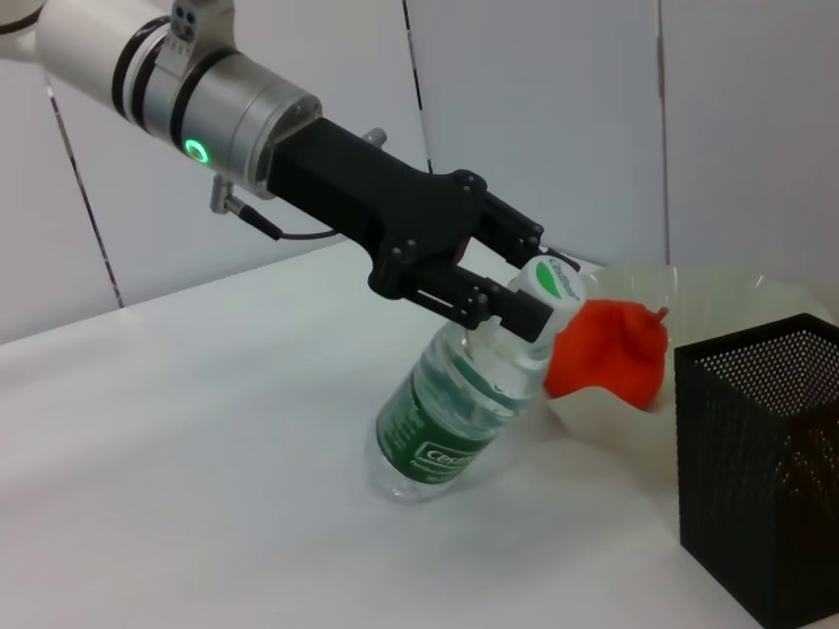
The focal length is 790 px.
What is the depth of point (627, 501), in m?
0.450
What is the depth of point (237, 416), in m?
0.614
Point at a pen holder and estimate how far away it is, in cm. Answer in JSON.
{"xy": [743, 527], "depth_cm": 34.7}
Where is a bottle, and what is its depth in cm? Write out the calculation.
Pixel: (476, 380)
Edge pixels: (428, 345), (523, 413)
Size in the image = √((523 − 428)² + (413 − 345)²) = 117 px
Physical size ≈ 6.0 cm
Depth = focal length × physical size ÷ size in the image = 790 × 6.0 ÷ 117 = 40.5 cm
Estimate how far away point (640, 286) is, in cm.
61.8
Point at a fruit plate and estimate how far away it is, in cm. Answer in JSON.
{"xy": [712, 302], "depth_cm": 58.9}
